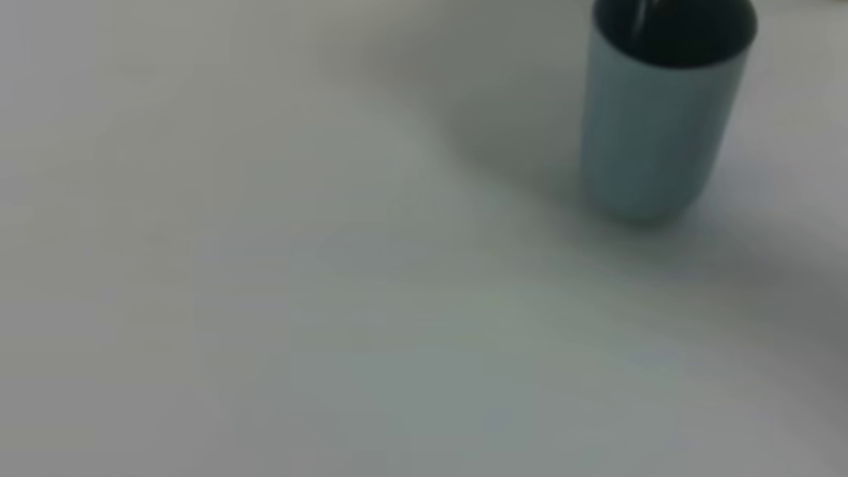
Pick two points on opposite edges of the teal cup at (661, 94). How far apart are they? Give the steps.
True size ≈ 6.2 cm
Endpoints: (586, 70), (729, 116)
Size in the image = sqrt((729 - 586)^2 + (116 - 70)^2) = 150 px
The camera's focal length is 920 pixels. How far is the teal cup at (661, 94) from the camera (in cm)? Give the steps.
Depth = focal length * true size / size in the image = 920 * 6.2 / 150 = 38.0 cm
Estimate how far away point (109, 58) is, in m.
0.503
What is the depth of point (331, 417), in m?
0.358
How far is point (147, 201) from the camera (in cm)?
43.5
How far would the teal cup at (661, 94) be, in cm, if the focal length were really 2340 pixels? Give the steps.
Depth = focal length * true size / size in the image = 2340 * 6.2 / 150 = 96.7 cm
